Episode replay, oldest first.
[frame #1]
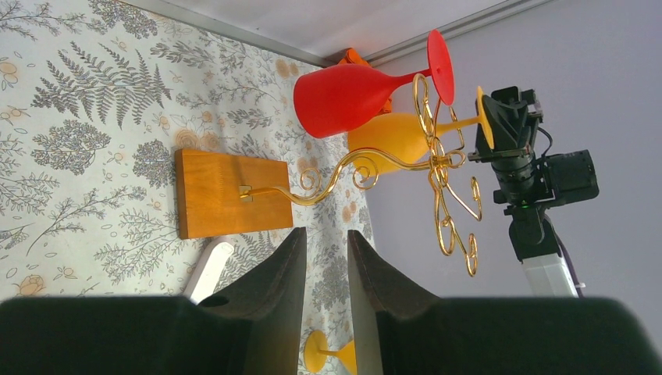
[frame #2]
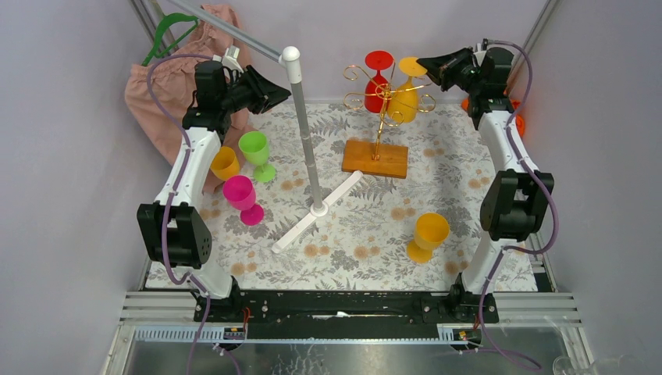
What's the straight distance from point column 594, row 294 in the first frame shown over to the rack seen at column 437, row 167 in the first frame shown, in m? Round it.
They're about 0.64 m apart.
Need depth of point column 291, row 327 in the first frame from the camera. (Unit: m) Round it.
About 0.10 m.
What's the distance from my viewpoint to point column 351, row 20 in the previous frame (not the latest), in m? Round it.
Point column 351, row 20 in the previous frame (not the latest) sits about 0.67 m away.
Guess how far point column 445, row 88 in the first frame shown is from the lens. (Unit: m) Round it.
Approximately 0.34 m.
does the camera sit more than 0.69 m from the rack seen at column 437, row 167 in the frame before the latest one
No.
